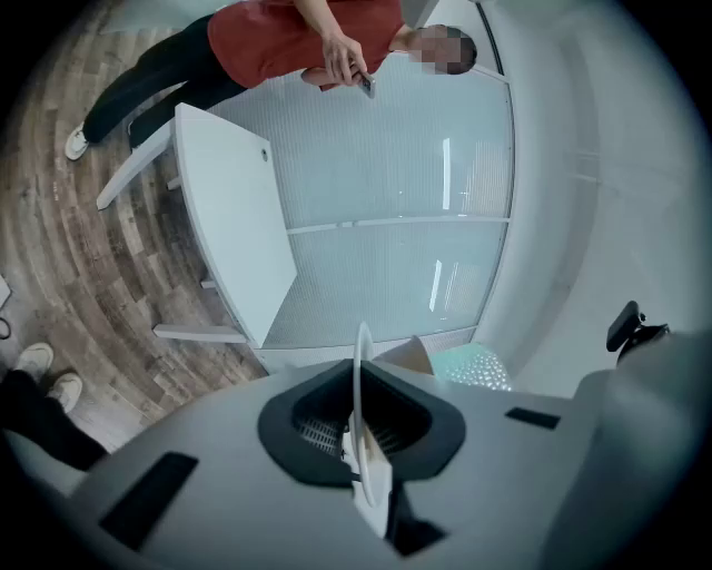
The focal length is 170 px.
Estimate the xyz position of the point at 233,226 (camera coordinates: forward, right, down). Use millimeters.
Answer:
(474, -410, -190)

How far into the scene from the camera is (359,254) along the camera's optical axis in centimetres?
110.3

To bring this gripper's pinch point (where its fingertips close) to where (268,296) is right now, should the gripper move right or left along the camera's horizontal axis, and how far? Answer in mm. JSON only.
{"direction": "left", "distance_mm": 389}

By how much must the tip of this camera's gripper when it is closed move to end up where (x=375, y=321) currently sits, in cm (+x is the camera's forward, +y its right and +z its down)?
(128.7, 15.9, 26.9)

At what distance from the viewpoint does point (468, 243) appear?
1.099 metres

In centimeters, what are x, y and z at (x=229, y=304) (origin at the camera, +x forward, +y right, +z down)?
(46.2, -40.2, 6.8)

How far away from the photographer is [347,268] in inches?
45.17

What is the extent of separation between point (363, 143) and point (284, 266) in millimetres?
821

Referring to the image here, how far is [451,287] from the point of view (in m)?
1.279

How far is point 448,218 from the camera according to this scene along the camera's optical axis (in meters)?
1.003

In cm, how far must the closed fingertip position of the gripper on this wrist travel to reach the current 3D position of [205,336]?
81.7

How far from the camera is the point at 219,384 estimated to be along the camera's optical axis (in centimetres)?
100.1

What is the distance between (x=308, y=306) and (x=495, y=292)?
1.714m

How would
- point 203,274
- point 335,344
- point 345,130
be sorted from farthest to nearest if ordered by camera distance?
point 335,344
point 203,274
point 345,130

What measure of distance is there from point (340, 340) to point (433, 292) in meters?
0.907

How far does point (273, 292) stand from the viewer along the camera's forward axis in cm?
73.4

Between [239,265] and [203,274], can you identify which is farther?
[203,274]

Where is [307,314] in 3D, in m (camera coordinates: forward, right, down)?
(1.321, -0.391, 0.254)

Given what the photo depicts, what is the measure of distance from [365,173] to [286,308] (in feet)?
3.670

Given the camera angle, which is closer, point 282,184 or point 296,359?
point 282,184

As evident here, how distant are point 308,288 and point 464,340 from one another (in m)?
1.720

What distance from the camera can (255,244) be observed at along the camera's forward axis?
2.007ft

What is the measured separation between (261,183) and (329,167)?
39.0 cm

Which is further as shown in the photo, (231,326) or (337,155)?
(337,155)

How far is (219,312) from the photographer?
1.167m

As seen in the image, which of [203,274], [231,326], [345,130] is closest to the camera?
[231,326]

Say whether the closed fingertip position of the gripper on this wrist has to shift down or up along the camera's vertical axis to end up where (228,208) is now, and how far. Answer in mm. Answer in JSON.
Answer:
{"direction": "up", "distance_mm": 299}
